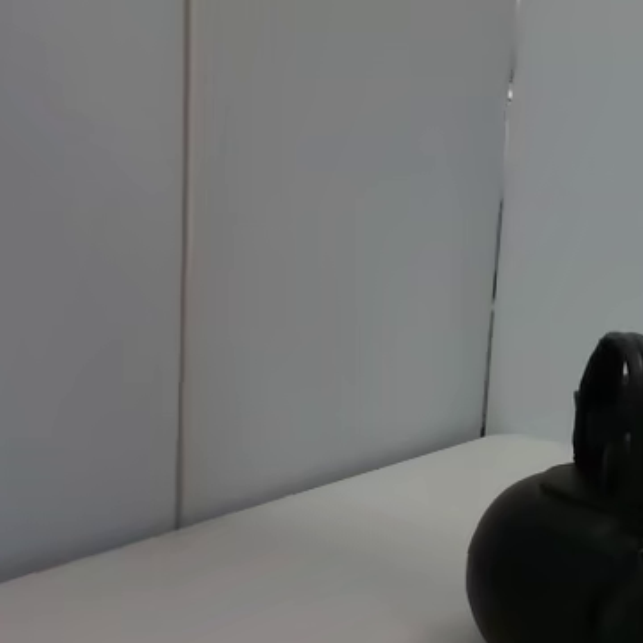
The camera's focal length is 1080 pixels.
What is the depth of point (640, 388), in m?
0.437
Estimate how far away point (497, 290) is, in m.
0.983
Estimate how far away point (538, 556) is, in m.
0.447
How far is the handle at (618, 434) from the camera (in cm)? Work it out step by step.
True span ≈ 7.3 cm
Edges: (616, 505), (621, 334)
Apparent span = √((621 - 616)² + (505 - 334)²) = 171 px
Distance = focal length · true span / apparent span = 1080 · 7.3 / 171 = 46.1 cm
